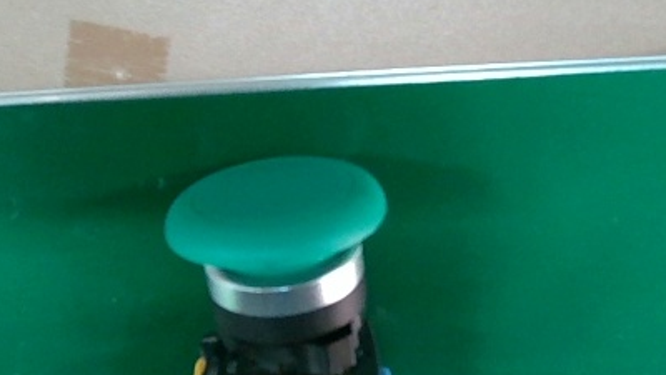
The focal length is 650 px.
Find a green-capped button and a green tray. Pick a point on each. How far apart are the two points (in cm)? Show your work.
Green-capped button: at (263, 219), depth ≈ 12.0 cm
Green tray: at (620, 255), depth ≈ 14.1 cm
Difference in the image plane ≈ 7.6 cm
Depth difference = 14.1 - 12.0 = 2.1 cm
Total distance = √(difference in the image plane² + depth difference²) = √(7.6² + 2.1²) = 7.9 cm
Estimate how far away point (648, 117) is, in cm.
13.3
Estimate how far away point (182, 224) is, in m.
0.12
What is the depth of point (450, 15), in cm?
19.2
